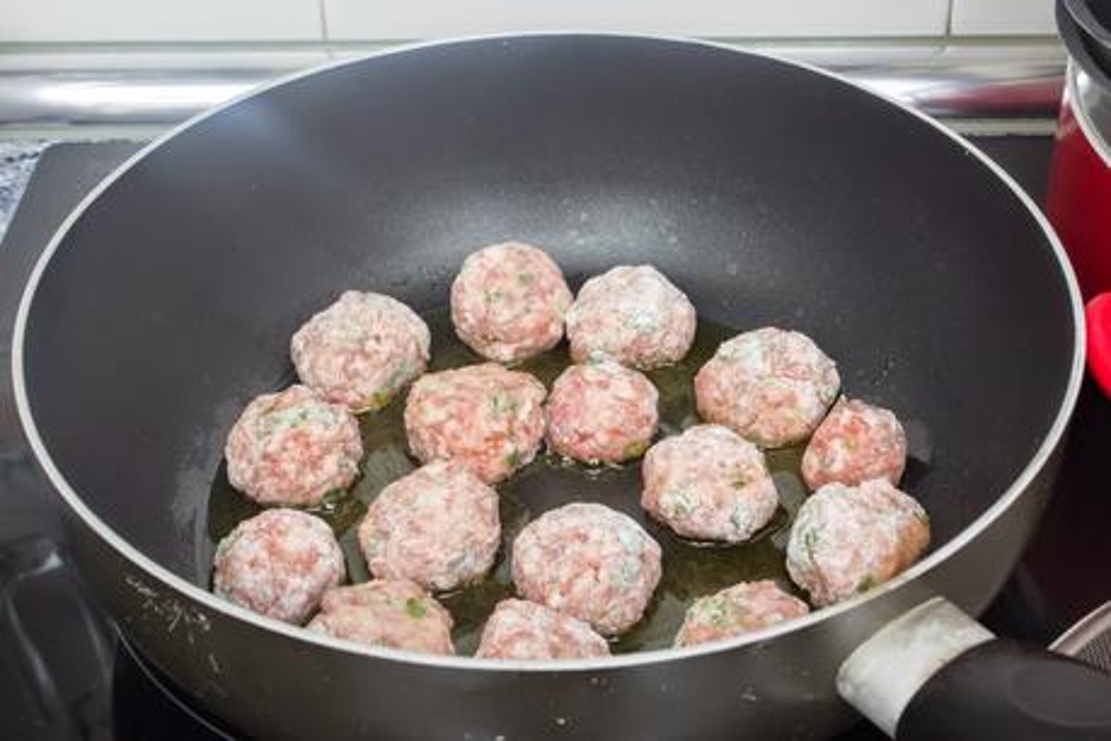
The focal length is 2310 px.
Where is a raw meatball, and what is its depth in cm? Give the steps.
Pixel: (589, 565)
Edge pixels: (514, 543), (654, 587)
Span in the image = √((654 - 514)² + (587 - 543)²) = 147 px
True span ≈ 4.3 cm
Distance = focal length × true span / span in the image = 2310 × 4.3 / 147 = 67.6 cm
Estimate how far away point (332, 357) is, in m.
0.75
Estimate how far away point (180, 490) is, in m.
0.73
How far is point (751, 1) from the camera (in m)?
0.84
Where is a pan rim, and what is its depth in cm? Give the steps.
Pixel: (543, 664)
Edge pixels: (20, 417), (1080, 381)
Span in the image = √((1080 - 20)² + (417 - 381)²) = 1061 px
True span ≈ 26.9 cm
Distance = focal length × true span / span in the image = 2310 × 26.9 / 1061 = 58.6 cm
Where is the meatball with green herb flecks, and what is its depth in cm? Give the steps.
Pixel: (386, 616)
Edge pixels: (320, 606), (451, 628)
Span in the image = √((451 - 320)² + (628 - 606)²) = 133 px
True span ≈ 3.7 cm
Distance = focal length × true span / span in the image = 2310 × 3.7 / 133 = 64.3 cm
